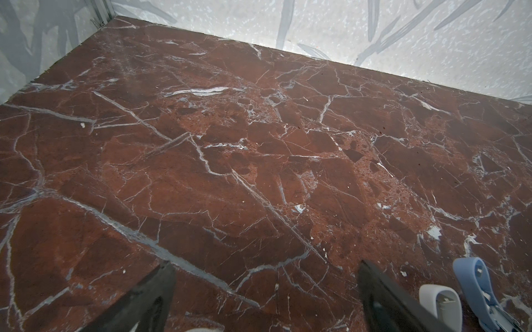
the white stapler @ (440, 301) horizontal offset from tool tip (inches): 5.9 to the right
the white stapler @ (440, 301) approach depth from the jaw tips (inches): 1.2
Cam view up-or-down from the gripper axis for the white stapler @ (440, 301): down
